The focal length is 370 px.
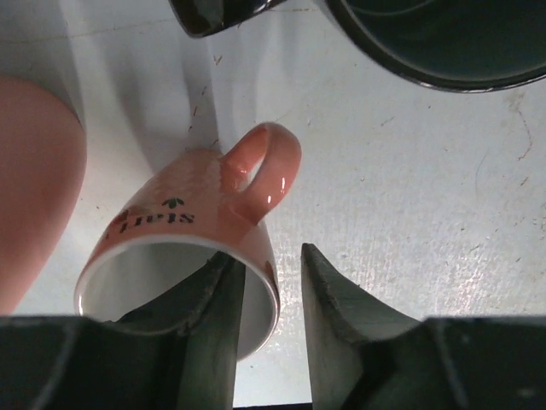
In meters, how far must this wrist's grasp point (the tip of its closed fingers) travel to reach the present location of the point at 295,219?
0.066

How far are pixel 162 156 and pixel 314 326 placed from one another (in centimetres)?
12.4

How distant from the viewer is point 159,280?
0.161 meters

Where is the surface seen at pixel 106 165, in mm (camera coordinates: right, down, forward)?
(-86, -20, 189)

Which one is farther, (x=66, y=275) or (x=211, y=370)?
(x=66, y=275)

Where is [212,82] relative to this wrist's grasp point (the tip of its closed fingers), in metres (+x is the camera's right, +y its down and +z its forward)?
(-0.027, -0.075, 0.019)

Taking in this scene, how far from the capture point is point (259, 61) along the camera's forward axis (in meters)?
0.164

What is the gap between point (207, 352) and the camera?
7.8cm

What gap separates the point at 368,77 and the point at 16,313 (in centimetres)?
26.6

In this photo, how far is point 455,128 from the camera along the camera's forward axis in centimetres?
18.6

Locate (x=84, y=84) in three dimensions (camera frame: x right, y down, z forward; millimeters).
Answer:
(-86, -55, 166)

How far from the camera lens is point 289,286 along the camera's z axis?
9.56 inches

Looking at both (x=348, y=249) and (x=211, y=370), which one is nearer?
(x=211, y=370)

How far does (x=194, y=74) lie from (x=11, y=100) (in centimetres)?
7.2

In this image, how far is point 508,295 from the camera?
0.845ft

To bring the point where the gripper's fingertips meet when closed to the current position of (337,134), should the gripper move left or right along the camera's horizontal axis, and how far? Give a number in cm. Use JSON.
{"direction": "right", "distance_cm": 3.4}

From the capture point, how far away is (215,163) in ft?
0.510

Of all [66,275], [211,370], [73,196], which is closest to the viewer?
[211,370]

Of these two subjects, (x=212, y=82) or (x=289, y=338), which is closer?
(x=212, y=82)

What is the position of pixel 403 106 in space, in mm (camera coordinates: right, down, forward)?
(64, -48, 179)

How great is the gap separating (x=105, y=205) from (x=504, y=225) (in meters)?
0.236

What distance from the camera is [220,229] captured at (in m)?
0.114

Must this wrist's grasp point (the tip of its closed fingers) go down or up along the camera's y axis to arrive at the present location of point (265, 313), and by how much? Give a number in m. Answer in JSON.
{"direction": "down", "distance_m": 0.020}

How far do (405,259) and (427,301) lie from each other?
0.047 m

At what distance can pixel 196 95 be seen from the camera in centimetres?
17.1

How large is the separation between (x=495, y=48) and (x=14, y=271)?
0.149 m

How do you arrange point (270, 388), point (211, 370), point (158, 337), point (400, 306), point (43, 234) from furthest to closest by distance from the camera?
1. point (270, 388)
2. point (400, 306)
3. point (43, 234)
4. point (211, 370)
5. point (158, 337)
